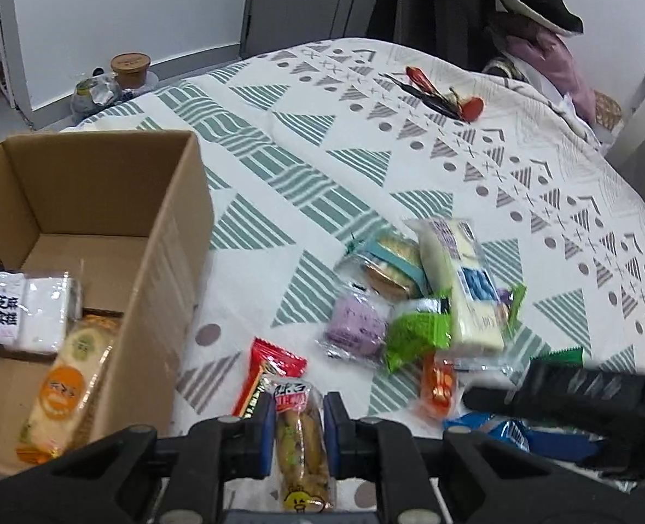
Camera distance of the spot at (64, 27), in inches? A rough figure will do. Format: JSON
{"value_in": 37}
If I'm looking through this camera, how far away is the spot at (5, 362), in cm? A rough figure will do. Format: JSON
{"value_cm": 20}
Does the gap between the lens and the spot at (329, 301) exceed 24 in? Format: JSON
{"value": false}
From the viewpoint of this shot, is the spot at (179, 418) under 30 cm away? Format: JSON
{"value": true}
